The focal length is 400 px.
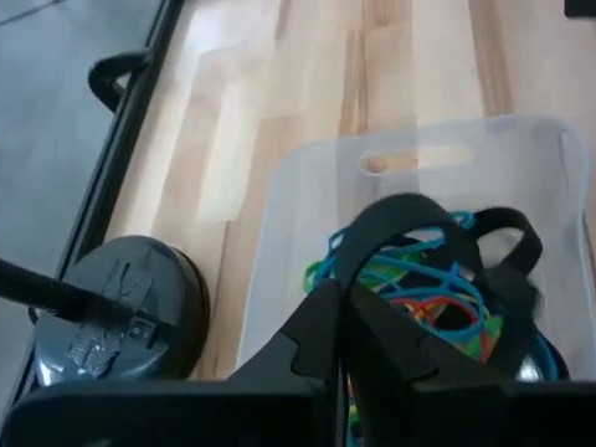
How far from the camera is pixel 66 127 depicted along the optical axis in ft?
7.199

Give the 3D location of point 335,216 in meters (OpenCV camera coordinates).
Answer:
(0.026, -0.005, 0.278)

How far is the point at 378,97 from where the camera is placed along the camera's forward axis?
0.310m

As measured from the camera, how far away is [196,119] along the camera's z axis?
0.383 m

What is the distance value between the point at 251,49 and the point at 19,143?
8.160 ft

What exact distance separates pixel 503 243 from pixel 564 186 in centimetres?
5.0

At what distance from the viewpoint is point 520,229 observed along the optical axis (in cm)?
20.5

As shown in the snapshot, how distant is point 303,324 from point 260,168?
0.844 feet

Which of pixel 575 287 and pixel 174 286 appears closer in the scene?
pixel 575 287

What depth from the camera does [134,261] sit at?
0.288 meters

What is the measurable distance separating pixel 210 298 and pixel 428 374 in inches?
9.63

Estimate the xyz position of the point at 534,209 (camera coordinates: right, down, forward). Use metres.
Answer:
(0.136, -0.008, 0.228)

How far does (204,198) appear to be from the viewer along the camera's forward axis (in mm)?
334

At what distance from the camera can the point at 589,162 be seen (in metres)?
0.227

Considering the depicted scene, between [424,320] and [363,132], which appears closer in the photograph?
[424,320]

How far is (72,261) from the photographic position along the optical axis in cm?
33.3

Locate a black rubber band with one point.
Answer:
[450, 236]

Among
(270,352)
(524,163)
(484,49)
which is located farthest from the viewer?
(484,49)
